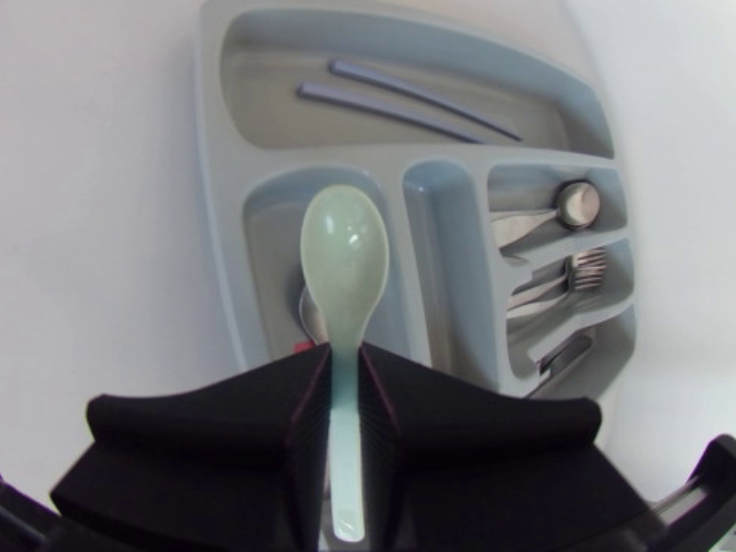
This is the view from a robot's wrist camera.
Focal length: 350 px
Given the spot at pixel <247, 330> and the spot at pixel <624, 184>, return the one closer to the camera.
[a] the spot at pixel <247, 330>
[b] the spot at pixel <624, 184>
a
Given the spot at pixel <158, 160> and the spot at pixel <310, 114>, return the one closer to the camera.
[a] the spot at pixel <158, 160>
[b] the spot at pixel <310, 114>
a
Between the spot at pixel <80, 128> and the spot at pixel <624, 184>, what's the distance?
[a] 0.627 meters
[b] 0.417 meters
b
The spot at pixel <80, 128> is how far from the camera?
[a] 0.072 meters
[b] 0.049 meters
[c] 0.105 meters
c
please estimate depth for the spot at pixel <111, 129>
[a] 0.180 meters
[b] 0.114 meters
b
